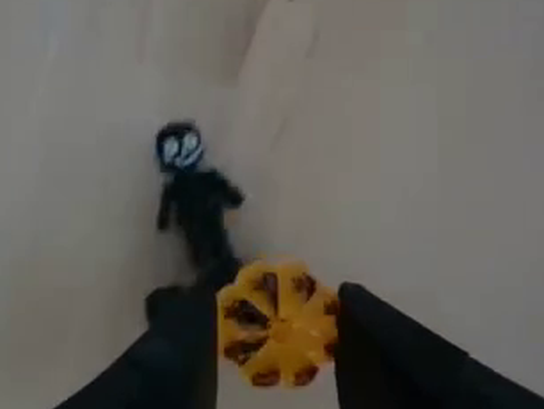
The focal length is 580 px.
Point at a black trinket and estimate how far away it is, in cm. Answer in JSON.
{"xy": [196, 203], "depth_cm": 14.4}
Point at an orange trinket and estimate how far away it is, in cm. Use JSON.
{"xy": [276, 324], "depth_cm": 10.2}
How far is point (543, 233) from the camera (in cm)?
15.2
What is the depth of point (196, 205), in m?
0.14
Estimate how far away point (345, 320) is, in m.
0.09
